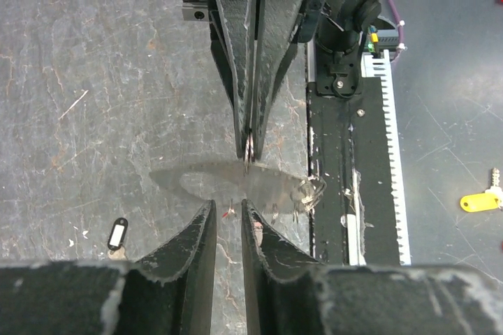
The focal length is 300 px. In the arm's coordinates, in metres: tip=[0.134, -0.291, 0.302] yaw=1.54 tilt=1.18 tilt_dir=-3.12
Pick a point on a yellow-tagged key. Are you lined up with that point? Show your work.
Yellow-tagged key: at (483, 202)
Going straight down, the gripper lands at: (255, 241)
Gap right in the image: about 0.310 m
Gap up in the image: about 0.047 m
Image right, in the arm's axes = (cos(yaw), sin(yaw)) = (cos(1.54), sin(1.54)) = (0.031, 1.000)
Image up, in the arm's axes = (-sin(yaw), cos(yaw)) = (-1.000, 0.031)
Move = gap right * image right + gap up * image up = 0.310 * (0.031, 1.000) + 0.047 * (-1.000, 0.031) = (-0.037, 0.311) m
Target = tip + move = (0.134, -0.291) + (-0.037, 0.311) = (0.097, 0.020) m
Length of the move = sqrt((-0.037)^2 + 0.311^2) = 0.313 m
Lined up (within 0.02 m)? 0.313 >= 0.02, so no
